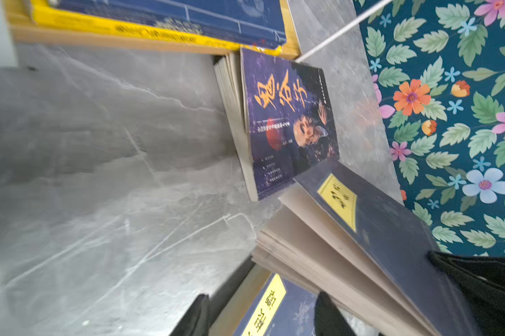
Compute the x-y correction (end-effector frame, no approach) needed to point the gripper at the yellow book located at (149, 30). Use millimetres. Just the number. Positive means right and up.
Answer: -76, 102
How far forward is the yellow book located at (149, 30), measured from the fingertips along where the gripper points? Use millimetres. Just the number.
Answer: 120
